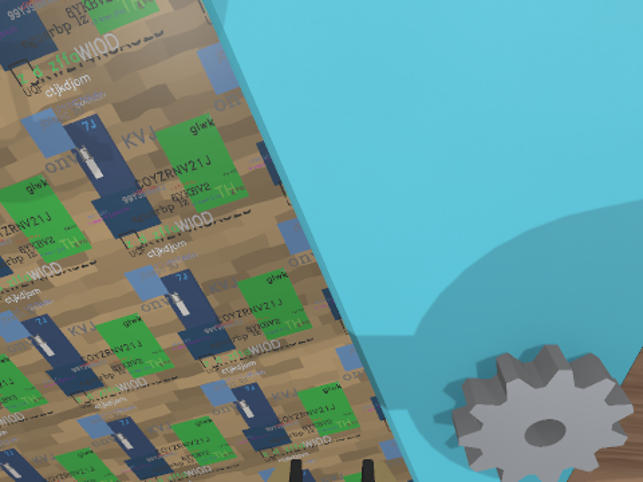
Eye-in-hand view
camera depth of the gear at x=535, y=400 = 120 mm
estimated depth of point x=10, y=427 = 1120 mm
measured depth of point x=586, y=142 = 97 mm
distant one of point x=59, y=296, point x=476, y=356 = point x=59, y=296
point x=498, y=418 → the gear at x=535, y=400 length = 10 mm
